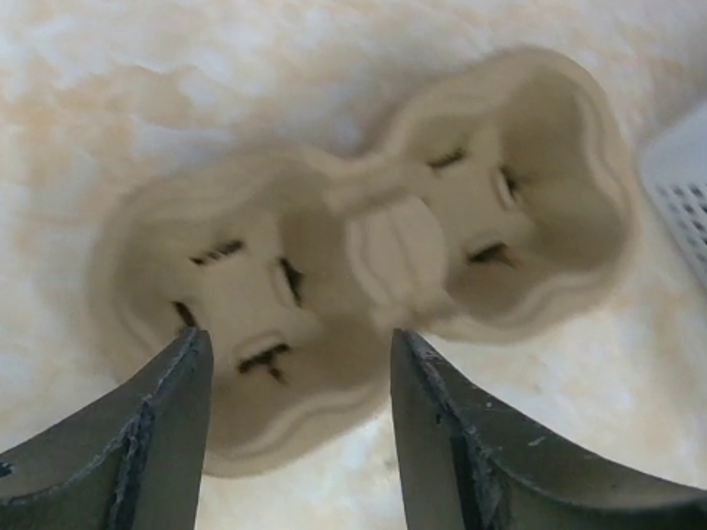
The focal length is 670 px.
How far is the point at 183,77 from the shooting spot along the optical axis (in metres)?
0.294

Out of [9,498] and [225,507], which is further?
[225,507]

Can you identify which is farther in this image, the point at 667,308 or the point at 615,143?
the point at 667,308

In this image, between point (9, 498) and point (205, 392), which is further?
point (205, 392)

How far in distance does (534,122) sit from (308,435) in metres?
0.158

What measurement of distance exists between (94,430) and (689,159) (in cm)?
30.7

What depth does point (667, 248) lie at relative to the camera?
14.90 inches

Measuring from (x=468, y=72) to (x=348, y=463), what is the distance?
0.597 feet

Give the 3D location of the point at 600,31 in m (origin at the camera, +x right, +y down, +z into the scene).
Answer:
(0.133, -0.127, 0.369)

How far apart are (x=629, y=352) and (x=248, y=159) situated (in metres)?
0.247

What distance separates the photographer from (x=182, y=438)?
11.0cm

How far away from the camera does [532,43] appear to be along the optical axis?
1.163 feet

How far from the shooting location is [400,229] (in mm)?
243

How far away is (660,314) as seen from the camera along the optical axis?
376mm

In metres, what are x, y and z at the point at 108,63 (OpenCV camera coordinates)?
(-0.108, -0.089, 0.283)

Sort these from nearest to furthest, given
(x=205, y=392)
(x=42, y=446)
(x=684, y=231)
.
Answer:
1. (x=42, y=446)
2. (x=205, y=392)
3. (x=684, y=231)

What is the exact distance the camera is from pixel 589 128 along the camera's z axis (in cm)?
27.4

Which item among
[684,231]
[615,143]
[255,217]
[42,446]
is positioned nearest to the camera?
[42,446]

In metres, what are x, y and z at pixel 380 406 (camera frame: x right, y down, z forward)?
(0.009, 0.051, 0.241)

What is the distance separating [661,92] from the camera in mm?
381

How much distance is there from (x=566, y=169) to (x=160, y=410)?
23.2 centimetres

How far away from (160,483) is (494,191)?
0.234 metres

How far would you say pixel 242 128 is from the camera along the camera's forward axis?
11.89 inches
